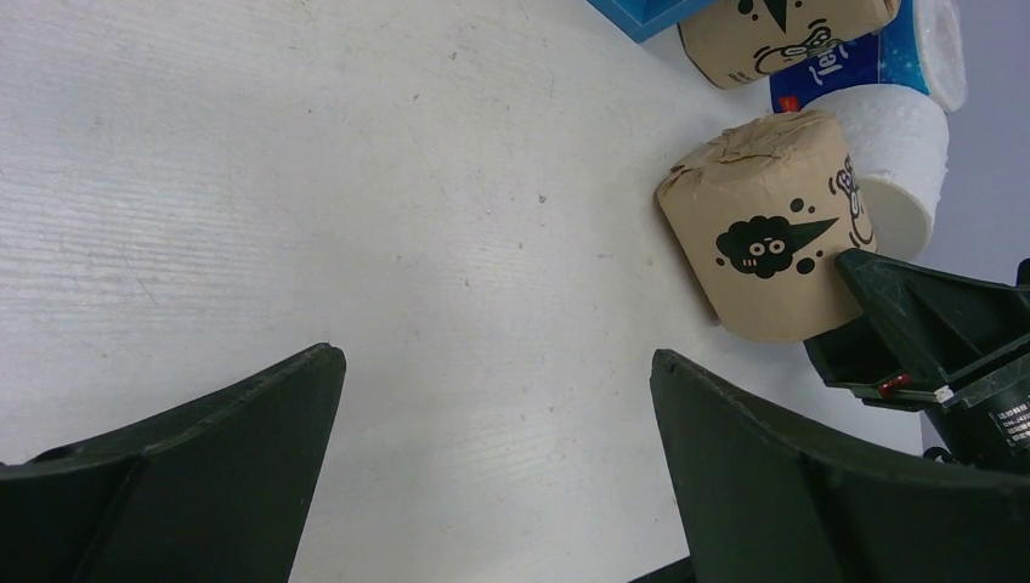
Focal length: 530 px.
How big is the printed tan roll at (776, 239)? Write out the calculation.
Actual size ≈ 14.3 cm
Opposite edges: (736, 128), (811, 337)
Apparent size = sqrt((811 - 736)^2 + (337 - 128)^2) = 222 px
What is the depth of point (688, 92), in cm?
38.3
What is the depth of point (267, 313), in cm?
20.6
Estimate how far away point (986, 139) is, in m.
0.591
